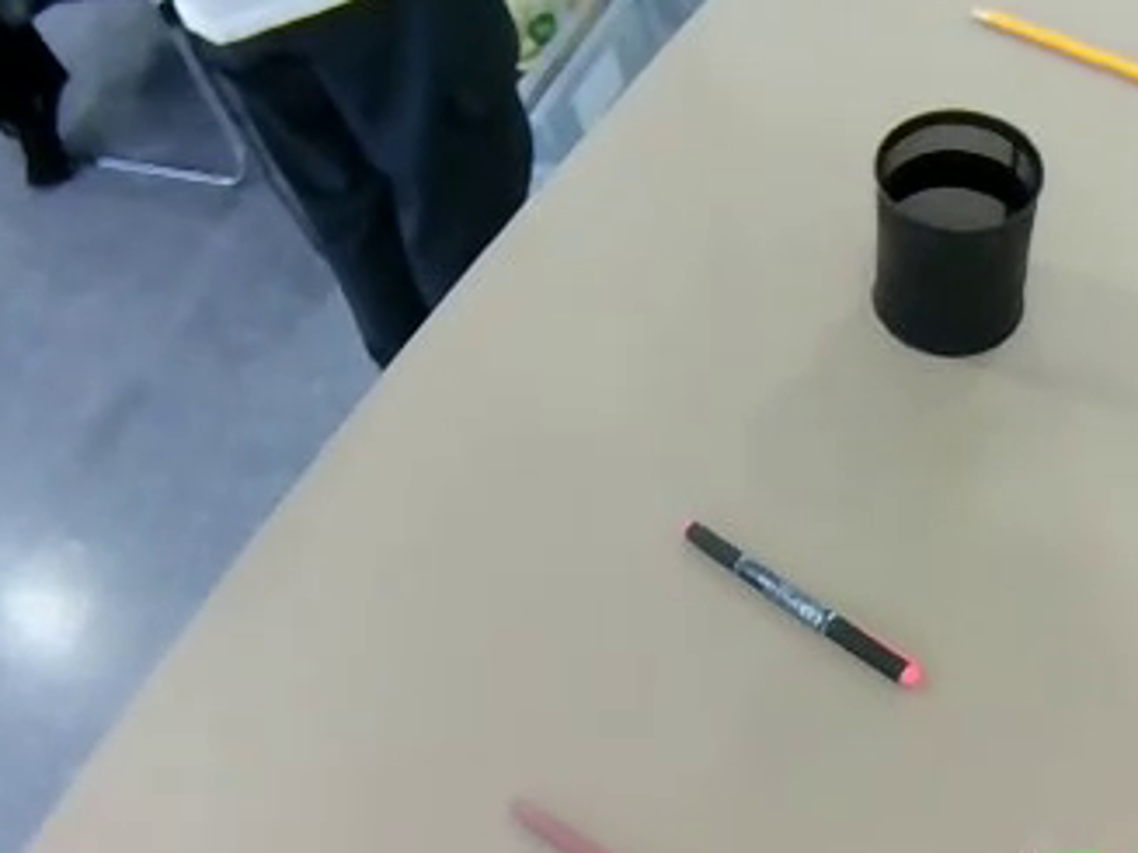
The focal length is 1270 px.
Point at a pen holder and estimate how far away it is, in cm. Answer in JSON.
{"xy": [958, 175], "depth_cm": 61.7}
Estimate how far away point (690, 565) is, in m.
0.611
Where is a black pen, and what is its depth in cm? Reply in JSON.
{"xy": [899, 666], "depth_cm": 56.4}
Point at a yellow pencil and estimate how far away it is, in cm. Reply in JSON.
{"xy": [990, 19], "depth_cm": 75.5}
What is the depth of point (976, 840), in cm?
53.1
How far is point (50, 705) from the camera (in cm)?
171.8
